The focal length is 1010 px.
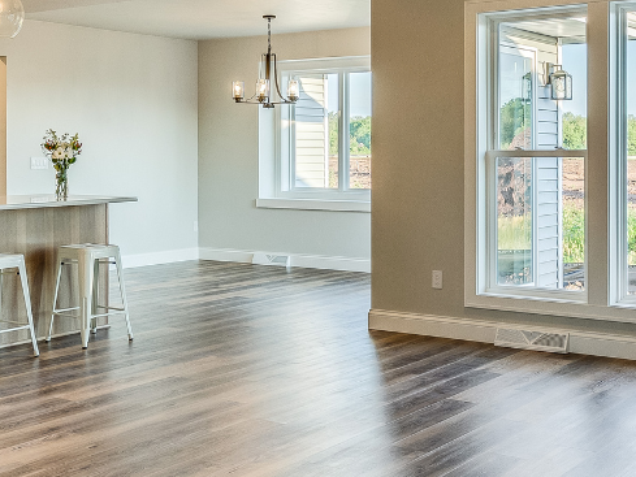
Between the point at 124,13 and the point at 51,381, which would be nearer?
the point at 51,381

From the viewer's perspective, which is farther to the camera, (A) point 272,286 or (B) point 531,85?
(A) point 272,286

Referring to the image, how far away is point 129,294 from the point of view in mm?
8379

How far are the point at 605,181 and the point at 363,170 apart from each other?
186 inches

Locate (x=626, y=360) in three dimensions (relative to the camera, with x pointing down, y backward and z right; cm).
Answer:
(69, -577, 173)

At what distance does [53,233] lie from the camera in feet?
21.1

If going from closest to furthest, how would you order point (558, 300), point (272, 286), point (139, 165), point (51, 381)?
point (51, 381), point (558, 300), point (272, 286), point (139, 165)

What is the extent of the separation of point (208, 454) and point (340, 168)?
6.95m

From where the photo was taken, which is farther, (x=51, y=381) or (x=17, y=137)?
(x=17, y=137)

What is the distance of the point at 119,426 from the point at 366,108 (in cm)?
667

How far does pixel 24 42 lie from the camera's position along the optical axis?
9227mm

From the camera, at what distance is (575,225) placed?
6066 millimetres

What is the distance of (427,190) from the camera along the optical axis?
6.45 m

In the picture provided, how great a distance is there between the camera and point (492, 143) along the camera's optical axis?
6325 mm

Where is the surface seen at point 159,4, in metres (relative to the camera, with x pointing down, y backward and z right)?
(-2.04, -8.73, -1.38)

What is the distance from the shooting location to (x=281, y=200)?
10.7 metres

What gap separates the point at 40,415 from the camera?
4438mm

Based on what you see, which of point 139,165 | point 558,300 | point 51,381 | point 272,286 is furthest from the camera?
point 139,165

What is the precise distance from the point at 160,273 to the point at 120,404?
532 cm

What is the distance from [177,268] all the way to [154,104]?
5.99 feet

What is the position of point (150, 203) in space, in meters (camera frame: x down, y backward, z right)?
(-0.38, -10.79, -1.80)

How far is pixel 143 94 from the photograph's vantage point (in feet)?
35.0

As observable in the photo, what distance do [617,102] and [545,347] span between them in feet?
4.88
